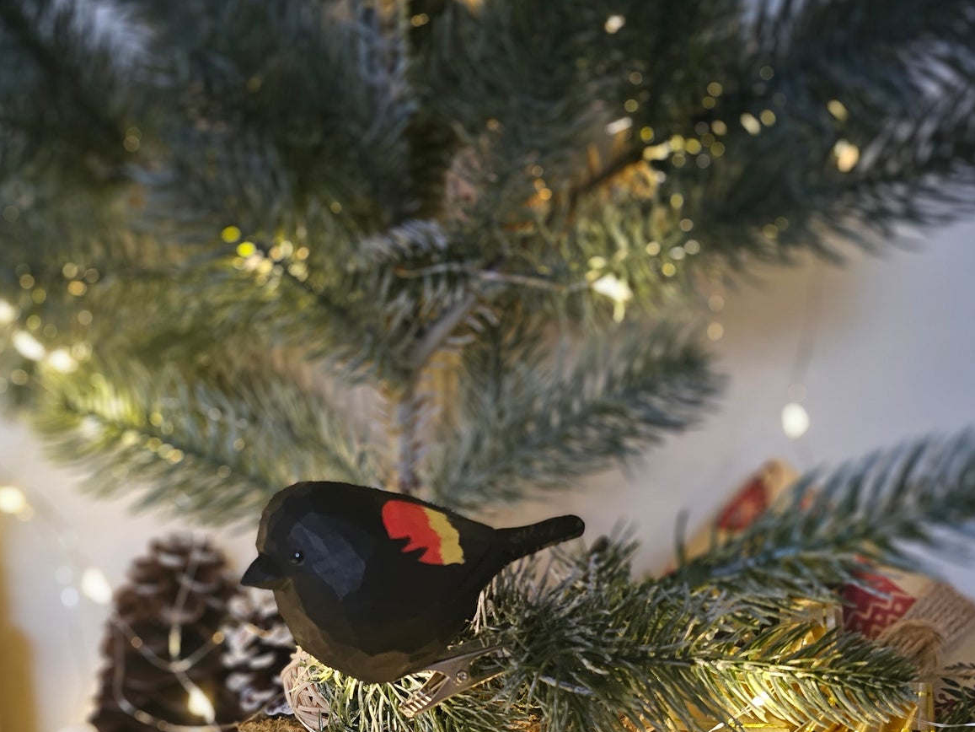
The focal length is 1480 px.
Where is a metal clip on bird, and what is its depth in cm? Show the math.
Pixel: (448, 680)
Endpoints: (402, 712), (497, 647)
Size in the image = sqrt((497 - 402)^2 + (712 - 647)^2) = 115 px
Actual size ≈ 3.0 cm
Distance from the camera = focal length * actual size / size in the image = 1480 * 3.0 / 115 = 38.6 cm
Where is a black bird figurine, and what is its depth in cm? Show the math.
Pixel: (383, 573)
Endpoints: (241, 580), (582, 534)
Size in the image = sqrt((582 - 241)^2 + (580 - 534)^2) = 344 px
Actual size ≈ 8.7 cm
Distance from the camera = focal length * actual size / size in the image = 1480 * 8.7 / 344 = 37.4 cm
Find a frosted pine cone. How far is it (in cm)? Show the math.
Pixel: (256, 654)
Endpoints: (254, 589), (259, 713)
Size in the image = sqrt((259 - 254)^2 + (713 - 589)^2) = 124 px
Actual size ≈ 4.3 cm
Distance from the camera = focal length * actual size / size in the image = 1480 * 4.3 / 124 = 51.3 cm
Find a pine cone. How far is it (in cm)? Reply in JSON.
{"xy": [158, 697], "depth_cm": 52.6}
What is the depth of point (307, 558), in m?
0.371
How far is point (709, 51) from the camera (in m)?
0.460
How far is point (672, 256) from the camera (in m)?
0.454
